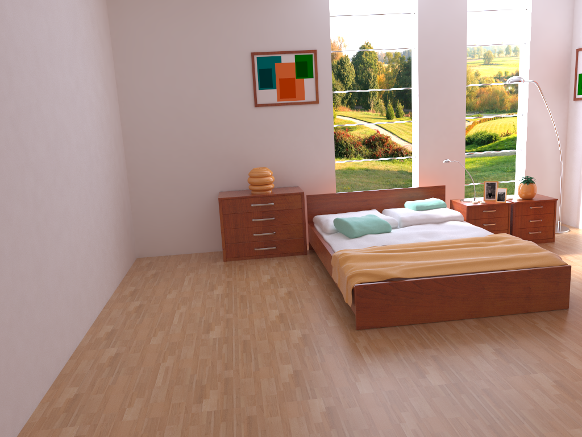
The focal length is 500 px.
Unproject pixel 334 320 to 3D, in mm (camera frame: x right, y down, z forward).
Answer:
(287, 674, 3332)

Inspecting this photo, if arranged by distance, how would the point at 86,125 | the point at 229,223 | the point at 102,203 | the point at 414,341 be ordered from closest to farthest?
the point at 414,341
the point at 86,125
the point at 102,203
the point at 229,223

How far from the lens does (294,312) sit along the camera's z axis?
3503 mm

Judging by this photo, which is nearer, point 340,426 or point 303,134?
point 340,426

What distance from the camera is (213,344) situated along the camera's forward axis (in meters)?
3.08

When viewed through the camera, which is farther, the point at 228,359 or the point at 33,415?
the point at 228,359

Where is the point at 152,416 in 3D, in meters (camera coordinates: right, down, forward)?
(-0.65, 0.93, 2.36)

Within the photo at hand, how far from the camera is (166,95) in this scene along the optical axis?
4876mm

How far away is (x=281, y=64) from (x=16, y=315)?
3.46 m

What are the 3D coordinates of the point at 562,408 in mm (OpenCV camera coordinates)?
(1211, 846, 2249)

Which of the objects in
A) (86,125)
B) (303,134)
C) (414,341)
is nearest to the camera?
(414,341)

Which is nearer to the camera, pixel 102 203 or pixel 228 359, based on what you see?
pixel 228 359

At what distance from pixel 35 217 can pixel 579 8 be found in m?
5.35

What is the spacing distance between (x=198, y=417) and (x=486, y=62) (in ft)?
21.0

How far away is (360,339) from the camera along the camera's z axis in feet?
9.94

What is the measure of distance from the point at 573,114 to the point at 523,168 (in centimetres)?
73

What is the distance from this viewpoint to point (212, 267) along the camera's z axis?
469 cm

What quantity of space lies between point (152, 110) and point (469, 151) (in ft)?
15.1

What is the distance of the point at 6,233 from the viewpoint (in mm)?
2312

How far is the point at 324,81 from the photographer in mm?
5027

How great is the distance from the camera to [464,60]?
16.9 feet

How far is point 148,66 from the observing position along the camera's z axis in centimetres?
481

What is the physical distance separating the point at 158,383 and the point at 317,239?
2137 millimetres
